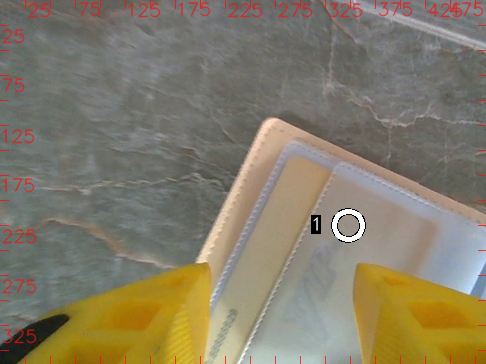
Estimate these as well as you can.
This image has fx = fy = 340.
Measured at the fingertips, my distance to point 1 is 3.5 cm.
